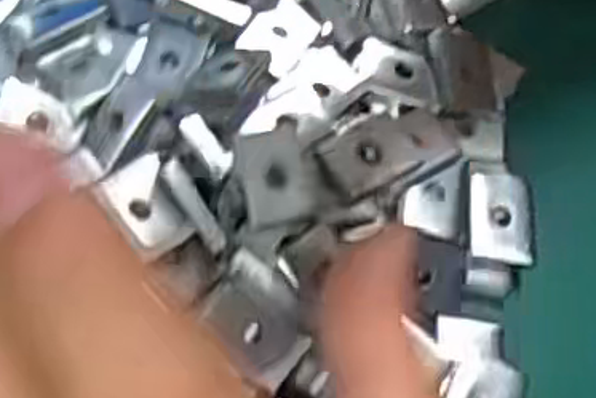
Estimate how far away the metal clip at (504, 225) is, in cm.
29.2
